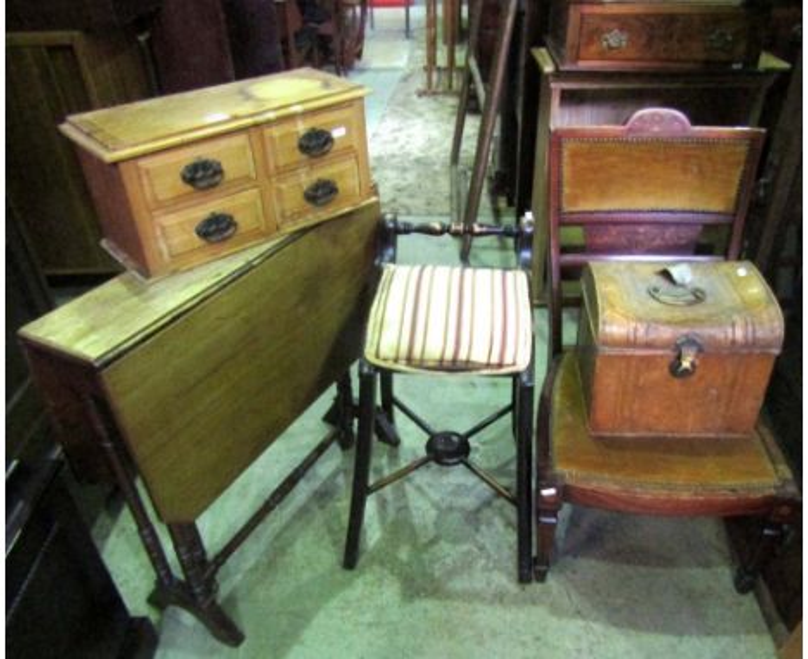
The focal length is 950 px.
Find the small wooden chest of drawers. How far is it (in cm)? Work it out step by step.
Location: (223, 166)
Endpoints: (92, 194), (365, 131)
Span in pixels = sqrt((365 - 92)^2 + (194 - 131)^2) = 280 px
Real span ≈ 44.0 cm
Distance = focal length * real span / span in pixels = 950 * 44.0 / 280 = 149.3 cm
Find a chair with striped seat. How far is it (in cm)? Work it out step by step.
Location: (448, 347)
Endpoints: (351, 568), (454, 226)
Span in pixels = sqrt((454 - 351)^2 + (568 - 226)^2) = 357 px
Real span ≈ 59.2 cm
Distance = focal length * real span / span in pixels = 950 * 59.2 / 357 = 157.5 cm
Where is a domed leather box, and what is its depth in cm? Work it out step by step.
Location: (675, 347)
Endpoints: (579, 356), (781, 338)
Span in pixels = sqrt((781 - 579)^2 + (356 - 338)^2) = 203 px
Real span ≈ 33.0 cm
Distance = focal length * real span / span in pixels = 950 * 33.0 / 203 = 154.4 cm
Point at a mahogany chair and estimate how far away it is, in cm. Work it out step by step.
Location: (650, 223)
Endpoints: (639, 112), (739, 589)
Span in pixels = sqrt((739 - 639)^2 + (589 - 112)^2) = 487 px
Real span ≈ 86.6 cm
Distance = focal length * real span / span in pixels = 950 * 86.6 / 487 = 168.9 cm
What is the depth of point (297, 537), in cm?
188.9
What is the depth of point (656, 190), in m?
1.716
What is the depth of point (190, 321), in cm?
143.8
